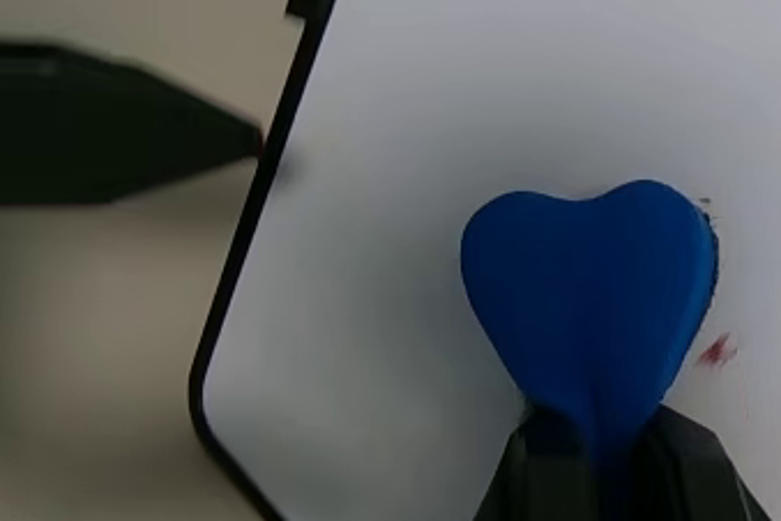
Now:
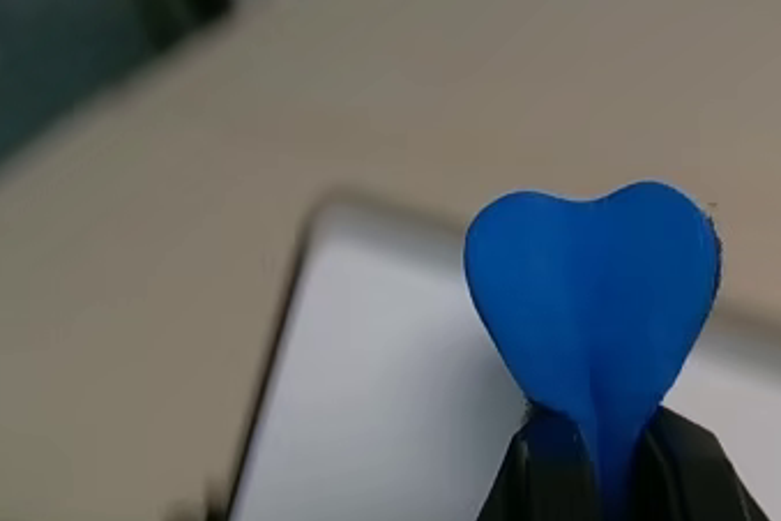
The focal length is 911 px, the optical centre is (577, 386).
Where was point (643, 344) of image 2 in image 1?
moved
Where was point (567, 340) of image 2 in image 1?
moved
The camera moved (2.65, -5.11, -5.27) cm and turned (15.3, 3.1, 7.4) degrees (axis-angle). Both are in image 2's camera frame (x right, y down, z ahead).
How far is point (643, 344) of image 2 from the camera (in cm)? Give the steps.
In image 1: it moved, so can't triangulate
Estimated depth ≈ 11.7 cm
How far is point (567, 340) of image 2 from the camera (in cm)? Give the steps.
In image 1: it moved, so can't triangulate
Estimated depth ≈ 11.8 cm
